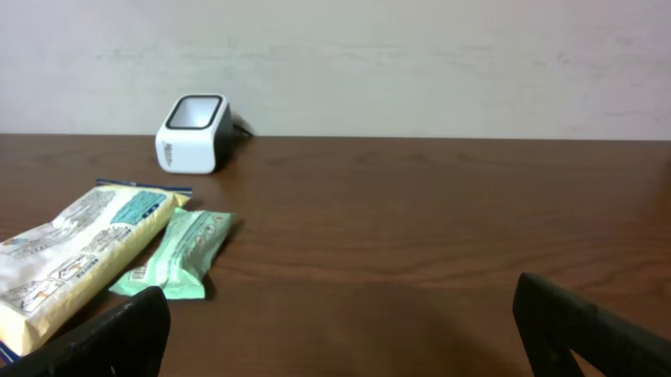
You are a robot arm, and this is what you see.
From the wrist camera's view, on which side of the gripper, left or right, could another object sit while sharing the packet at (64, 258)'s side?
Left
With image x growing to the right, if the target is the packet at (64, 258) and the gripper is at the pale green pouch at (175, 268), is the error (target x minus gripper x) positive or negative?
Negative
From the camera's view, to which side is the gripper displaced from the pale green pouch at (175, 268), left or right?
Right
